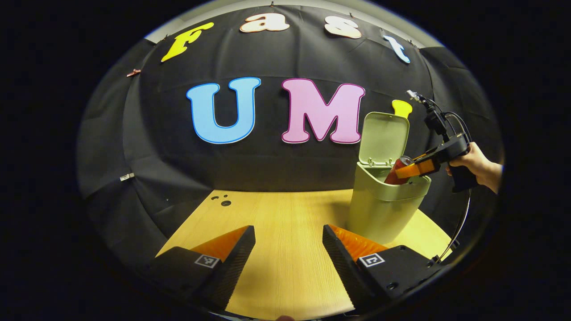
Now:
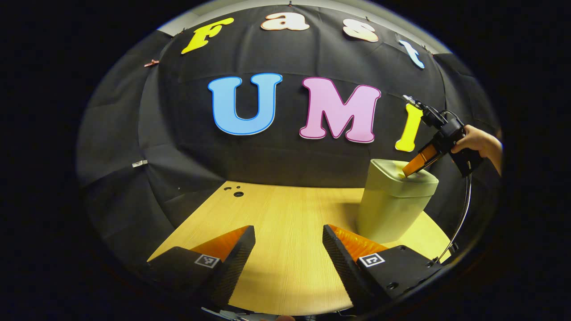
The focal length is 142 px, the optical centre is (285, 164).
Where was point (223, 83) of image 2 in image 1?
[201, 90]
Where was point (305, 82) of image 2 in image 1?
[285, 84]
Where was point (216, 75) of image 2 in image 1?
[194, 82]
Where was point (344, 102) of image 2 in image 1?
[327, 103]
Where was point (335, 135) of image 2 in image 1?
[319, 138]
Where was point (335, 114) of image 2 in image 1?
[318, 116]
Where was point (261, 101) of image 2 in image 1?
[240, 107]
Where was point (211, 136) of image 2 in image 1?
[193, 146]
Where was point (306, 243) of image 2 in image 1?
[297, 250]
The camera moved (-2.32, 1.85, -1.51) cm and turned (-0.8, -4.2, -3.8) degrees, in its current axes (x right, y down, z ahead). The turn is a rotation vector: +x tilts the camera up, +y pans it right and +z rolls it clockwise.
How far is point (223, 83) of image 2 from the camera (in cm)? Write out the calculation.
Match in image 1: (201, 90)
Lens distortion: too large to triangulate
Estimated depth: about 45.2 cm
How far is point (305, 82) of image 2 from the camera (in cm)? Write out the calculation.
Match in image 1: (285, 84)
Lens distortion: too large to triangulate
Estimated depth: about 45.9 cm
